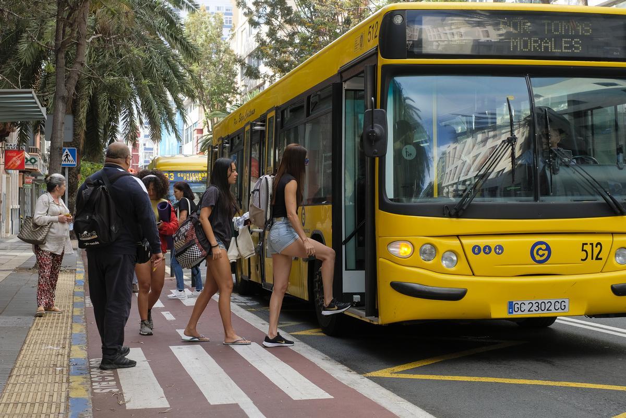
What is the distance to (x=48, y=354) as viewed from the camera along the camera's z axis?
762 cm

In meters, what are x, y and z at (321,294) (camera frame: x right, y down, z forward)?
(0.09, 0.89, 8.81)

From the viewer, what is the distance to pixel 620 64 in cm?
731

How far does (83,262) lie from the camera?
20766 mm

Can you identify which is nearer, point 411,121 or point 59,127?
point 411,121

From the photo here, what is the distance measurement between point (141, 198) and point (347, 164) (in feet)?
6.86

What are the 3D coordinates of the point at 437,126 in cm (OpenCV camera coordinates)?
(102, -68, 700)

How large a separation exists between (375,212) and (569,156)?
1.67m

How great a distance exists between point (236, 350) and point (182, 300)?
4869 mm

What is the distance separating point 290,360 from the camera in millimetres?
7441

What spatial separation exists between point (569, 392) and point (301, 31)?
32.3m

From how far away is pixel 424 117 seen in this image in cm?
703

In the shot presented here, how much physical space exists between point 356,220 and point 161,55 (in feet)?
68.9

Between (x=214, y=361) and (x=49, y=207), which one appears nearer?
(x=214, y=361)

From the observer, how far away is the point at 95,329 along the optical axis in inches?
372

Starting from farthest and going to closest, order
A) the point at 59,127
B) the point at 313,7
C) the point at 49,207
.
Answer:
the point at 313,7, the point at 59,127, the point at 49,207

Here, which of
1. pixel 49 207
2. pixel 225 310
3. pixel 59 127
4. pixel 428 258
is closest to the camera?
pixel 428 258

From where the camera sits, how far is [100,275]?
7.00m

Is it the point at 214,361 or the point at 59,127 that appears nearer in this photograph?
the point at 214,361

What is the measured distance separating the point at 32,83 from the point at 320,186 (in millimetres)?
19751

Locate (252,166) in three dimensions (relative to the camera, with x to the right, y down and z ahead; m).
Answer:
(-0.89, -0.61, 12.49)

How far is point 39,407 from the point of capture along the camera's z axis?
18.3 feet

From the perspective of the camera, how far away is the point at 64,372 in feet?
22.2
